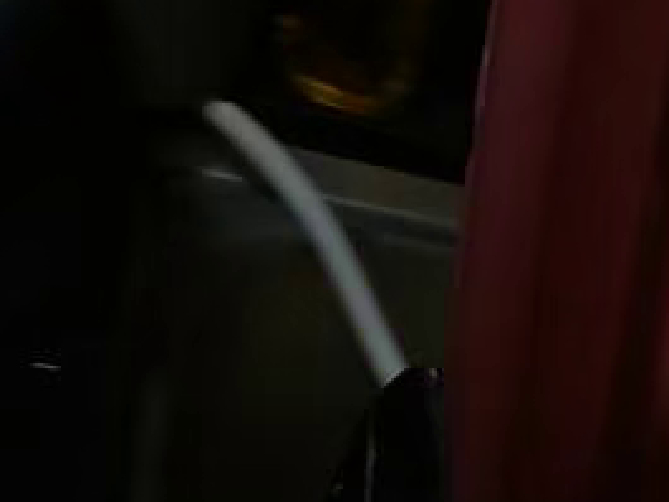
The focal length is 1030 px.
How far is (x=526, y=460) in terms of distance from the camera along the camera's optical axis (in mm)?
71

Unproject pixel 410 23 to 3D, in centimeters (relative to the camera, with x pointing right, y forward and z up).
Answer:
(3.0, 39.2, 8.9)

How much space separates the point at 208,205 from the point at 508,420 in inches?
11.08

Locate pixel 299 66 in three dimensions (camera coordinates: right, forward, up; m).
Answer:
(-0.014, 0.407, 0.074)

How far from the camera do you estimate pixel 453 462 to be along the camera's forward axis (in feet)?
0.272

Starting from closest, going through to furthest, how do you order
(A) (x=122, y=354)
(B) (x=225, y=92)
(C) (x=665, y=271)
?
(C) (x=665, y=271) → (A) (x=122, y=354) → (B) (x=225, y=92)

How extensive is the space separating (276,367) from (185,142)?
3.49 inches

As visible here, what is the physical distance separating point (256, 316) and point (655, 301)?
12.31 inches

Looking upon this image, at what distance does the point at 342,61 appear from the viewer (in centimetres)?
40.4

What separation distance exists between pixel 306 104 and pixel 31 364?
0.209m

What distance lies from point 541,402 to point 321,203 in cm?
29.7

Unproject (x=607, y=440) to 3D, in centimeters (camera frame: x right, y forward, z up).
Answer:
(1.7, 6.2, -1.2)

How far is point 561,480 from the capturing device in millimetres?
66

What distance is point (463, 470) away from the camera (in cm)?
8.1

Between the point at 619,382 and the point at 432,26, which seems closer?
the point at 619,382

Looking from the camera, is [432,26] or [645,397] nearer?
[645,397]

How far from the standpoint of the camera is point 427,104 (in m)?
0.416

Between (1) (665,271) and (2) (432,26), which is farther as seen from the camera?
(2) (432,26)

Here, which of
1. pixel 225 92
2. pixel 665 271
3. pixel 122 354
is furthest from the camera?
pixel 225 92

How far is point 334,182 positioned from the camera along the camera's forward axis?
1.239 ft

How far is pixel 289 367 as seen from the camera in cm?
37.8

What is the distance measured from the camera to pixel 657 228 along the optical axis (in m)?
0.059
